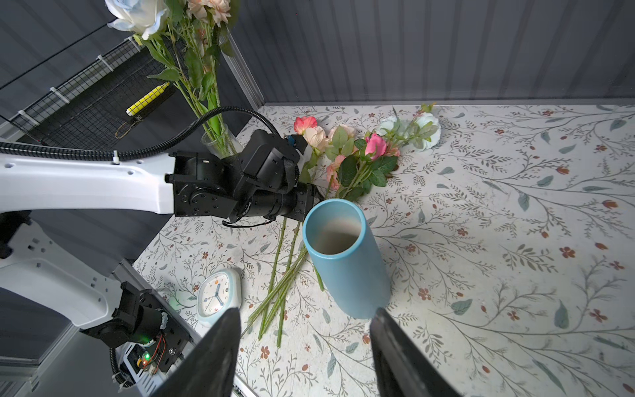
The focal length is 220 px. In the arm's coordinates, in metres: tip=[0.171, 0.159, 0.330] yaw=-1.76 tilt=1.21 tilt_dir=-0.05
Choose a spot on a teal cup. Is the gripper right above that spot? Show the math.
Teal cup: at (340, 228)
Spot straight below the gripper: (381, 375)
Error right in the image ~ -0.004 m
Error up in the image ~ 0.133 m
Image right, in the arm's axes = (cos(yaw), sin(yaw)) = (cos(-1.76), sin(-1.76)) = (-0.188, -0.982)
Image up, in the arm's axes = (-sin(yaw), cos(yaw)) = (0.982, -0.188)
Move = error right * image right + error up * image up = -0.004 * (-0.188, -0.982) + 0.133 * (0.982, -0.188) = (0.131, -0.021) m
Target = tip + move = (0.171, 0.159) + (0.131, -0.021) = (0.302, 0.138) m
Length of the move = sqrt(0.131**2 + (-0.021)**2) = 0.133 m
Lined up (within 0.02 m)? 0.133 >= 0.02, so no
